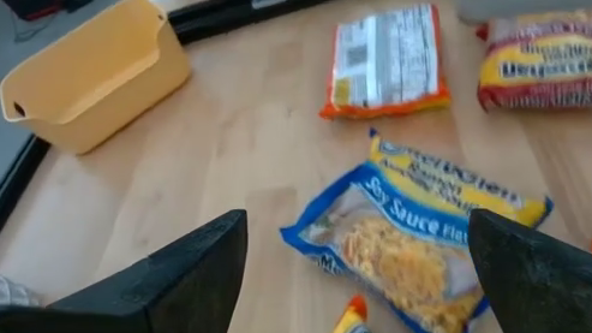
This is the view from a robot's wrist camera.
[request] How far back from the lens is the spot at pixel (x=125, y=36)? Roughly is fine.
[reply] 53 centimetres.
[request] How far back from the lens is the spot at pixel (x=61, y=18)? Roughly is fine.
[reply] 338 centimetres.
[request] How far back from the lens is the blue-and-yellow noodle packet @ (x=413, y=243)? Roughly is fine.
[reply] 22 centimetres.
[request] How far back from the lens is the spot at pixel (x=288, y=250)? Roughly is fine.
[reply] 30 centimetres.
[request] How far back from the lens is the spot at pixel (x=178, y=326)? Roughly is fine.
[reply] 7 centimetres.
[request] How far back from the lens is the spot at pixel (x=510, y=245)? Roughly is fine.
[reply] 8 centimetres.
